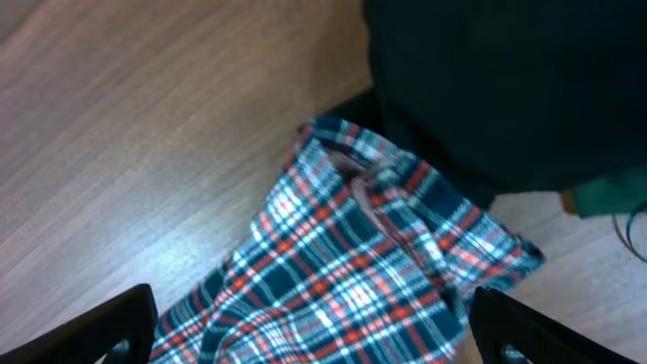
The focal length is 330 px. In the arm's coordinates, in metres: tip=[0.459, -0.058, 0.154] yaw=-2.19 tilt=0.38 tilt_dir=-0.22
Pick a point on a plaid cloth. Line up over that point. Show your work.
Plaid cloth: at (358, 268)
Spot straight below the gripper: (345, 232)
Offset right in the image ≈ 0.007 m
Offset up in the image ≈ -0.024 m
Image right, in the arm's axes = (cos(yaw), sin(yaw)) = (cos(-2.19), sin(-2.19)) = (-0.580, -0.814)
Image up, in the arm's axes = (-sin(yaw), cos(yaw)) = (0.814, -0.580)
Move = offset right × image right + offset up × image up = 0.007 × (-0.580, -0.814) + (-0.024) × (0.814, -0.580) = (-0.024, 0.008) m
New position = tip + move = (0.459, -0.058) + (-0.024, 0.008) = (0.435, -0.050) m
Length of the move = √((-0.024)² + 0.008²) = 0.025 m
Lined up to begin with (within 0.02 m)? 0.025 ≥ 0.02, so no
